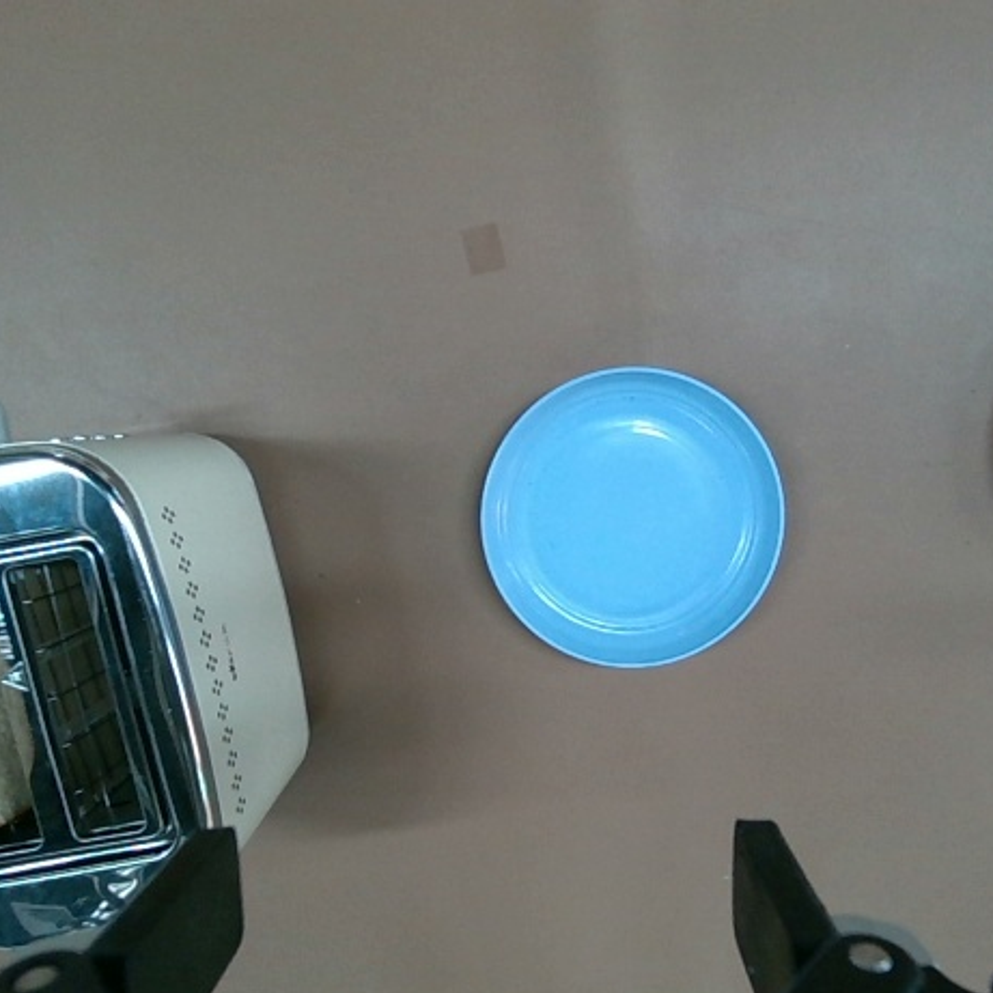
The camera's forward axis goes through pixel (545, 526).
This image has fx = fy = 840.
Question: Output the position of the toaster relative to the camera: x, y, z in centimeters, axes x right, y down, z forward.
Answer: (-20.3, 1.3, 38.7)

